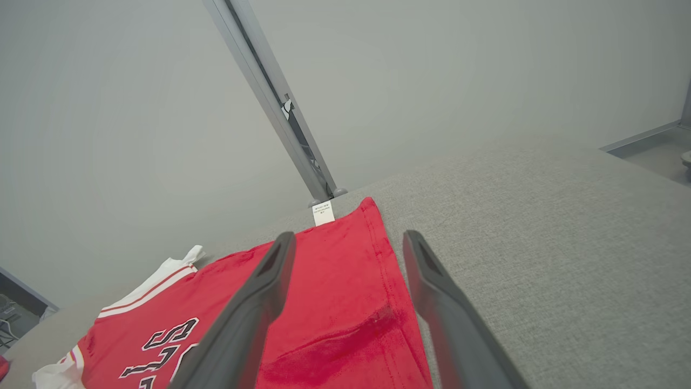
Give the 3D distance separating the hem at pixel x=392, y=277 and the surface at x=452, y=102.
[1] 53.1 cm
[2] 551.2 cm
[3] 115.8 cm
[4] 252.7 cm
[1]
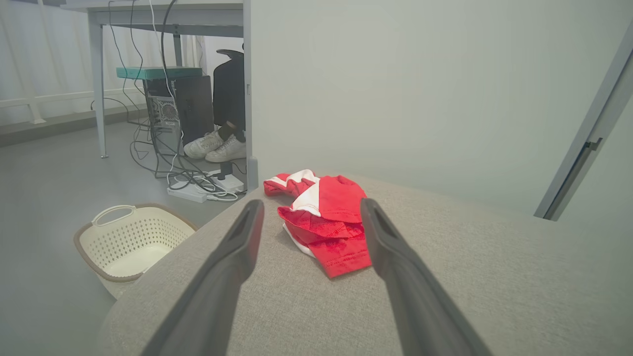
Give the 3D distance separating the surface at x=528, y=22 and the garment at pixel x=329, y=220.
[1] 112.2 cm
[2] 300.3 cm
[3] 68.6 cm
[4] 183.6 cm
[3]
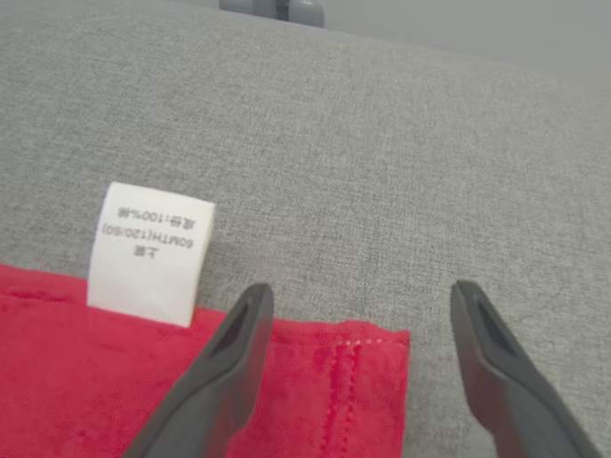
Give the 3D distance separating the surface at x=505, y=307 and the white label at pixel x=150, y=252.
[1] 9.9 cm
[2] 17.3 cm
[1]
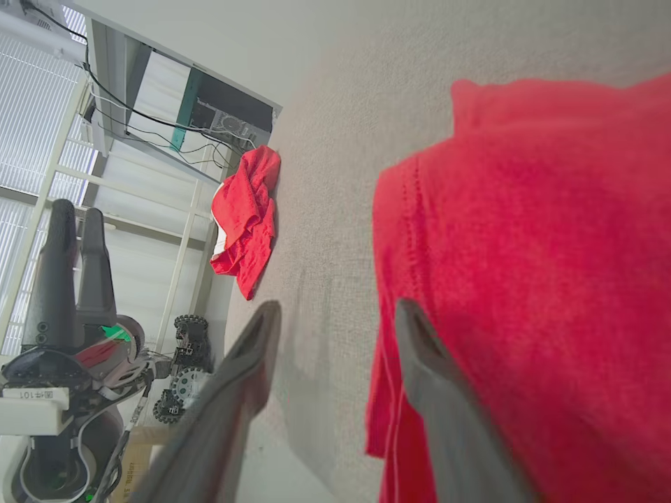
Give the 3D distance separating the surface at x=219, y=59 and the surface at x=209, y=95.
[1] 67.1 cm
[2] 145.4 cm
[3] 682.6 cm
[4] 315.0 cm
[1]
